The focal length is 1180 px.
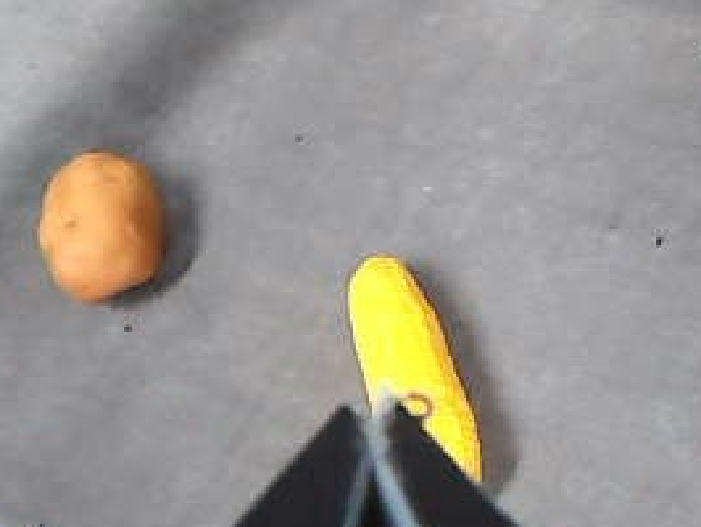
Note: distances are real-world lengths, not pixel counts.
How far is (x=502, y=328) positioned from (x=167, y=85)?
28.1cm

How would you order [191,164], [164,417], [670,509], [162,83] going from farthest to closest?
[162,83]
[191,164]
[164,417]
[670,509]

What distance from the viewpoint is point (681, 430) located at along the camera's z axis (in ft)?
1.666

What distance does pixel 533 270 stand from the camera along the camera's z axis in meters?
0.572

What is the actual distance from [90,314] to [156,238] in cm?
5.9

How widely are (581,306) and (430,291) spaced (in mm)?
75

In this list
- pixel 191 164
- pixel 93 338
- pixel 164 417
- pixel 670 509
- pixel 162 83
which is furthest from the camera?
pixel 162 83

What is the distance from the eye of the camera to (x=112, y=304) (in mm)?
648

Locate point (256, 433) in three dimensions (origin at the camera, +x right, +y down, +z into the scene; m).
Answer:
(-0.045, 0.082, 0.577)

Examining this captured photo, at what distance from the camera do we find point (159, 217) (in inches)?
25.11

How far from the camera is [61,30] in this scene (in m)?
0.783

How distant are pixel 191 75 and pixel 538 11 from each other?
0.705 ft

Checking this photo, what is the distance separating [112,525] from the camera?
577 millimetres

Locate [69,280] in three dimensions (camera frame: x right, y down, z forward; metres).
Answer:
(-0.144, 0.009, 0.613)

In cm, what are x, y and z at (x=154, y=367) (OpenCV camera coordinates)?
(-10.1, 5.3, 61.6)

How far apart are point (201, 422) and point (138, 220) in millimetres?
111

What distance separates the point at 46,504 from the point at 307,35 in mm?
305

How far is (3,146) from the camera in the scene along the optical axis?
74.2 cm

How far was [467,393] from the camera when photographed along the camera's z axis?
55.0cm

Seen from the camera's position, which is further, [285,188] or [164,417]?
[285,188]

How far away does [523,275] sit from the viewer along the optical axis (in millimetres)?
573

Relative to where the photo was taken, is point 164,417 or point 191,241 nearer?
point 164,417
